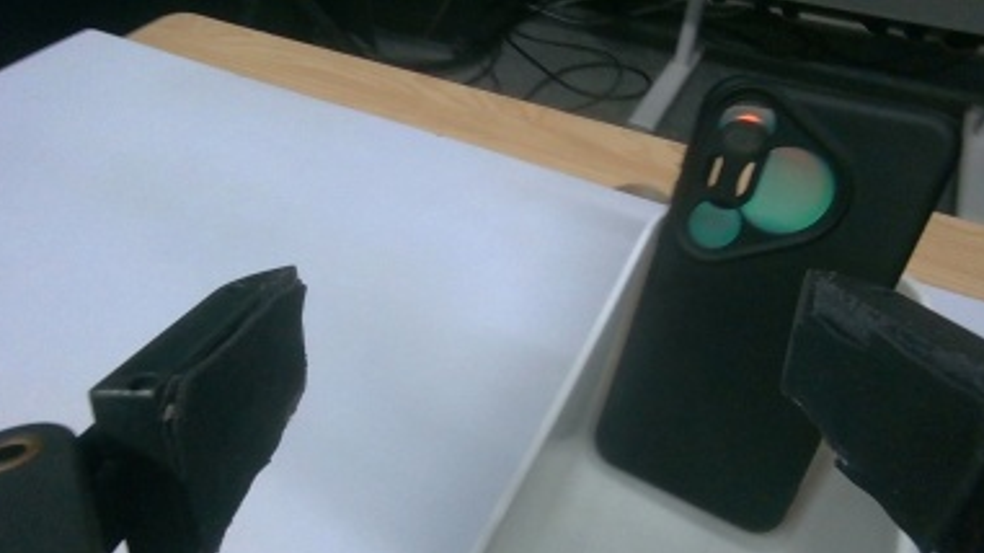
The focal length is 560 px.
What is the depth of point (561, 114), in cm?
46.4
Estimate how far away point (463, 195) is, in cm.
37.0
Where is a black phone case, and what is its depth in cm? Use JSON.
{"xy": [703, 430], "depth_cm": 22.1}
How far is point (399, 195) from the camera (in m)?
0.37
